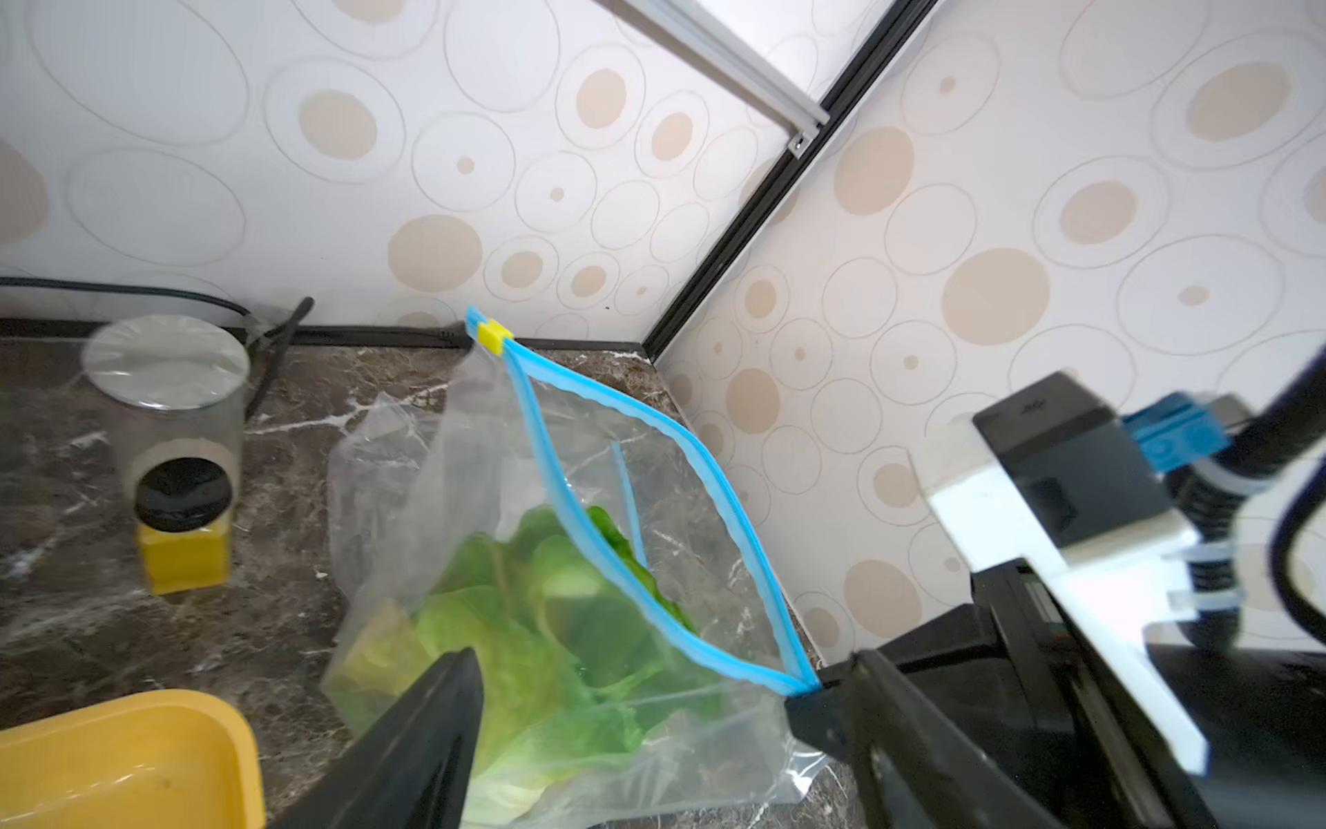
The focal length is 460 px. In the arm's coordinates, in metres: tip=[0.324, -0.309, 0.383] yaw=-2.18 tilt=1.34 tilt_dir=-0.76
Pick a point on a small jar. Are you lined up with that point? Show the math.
Small jar: at (168, 367)
Going straight down, the gripper lands: below the image
Error right in the image: about -0.207 m
Error up in the image: about 0.183 m
Image right, in the arm's axes = (cos(yaw), sin(yaw)) = (cos(-2.18), sin(-2.18)) = (-0.572, -0.820)
Image up, in the arm's axes = (-sin(yaw), cos(yaw)) = (0.820, -0.572)
Move = error right * image right + error up * image up = -0.207 * (-0.572, -0.820) + 0.183 * (0.820, -0.572) = (0.268, 0.065) m
Goal = tip + move = (0.324, -0.309) + (0.268, 0.065) = (0.592, -0.244) m
Length of the move = sqrt(0.268^2 + 0.065^2) = 0.276 m
Lined up (within 0.02 m)? 0.276 >= 0.02, so no
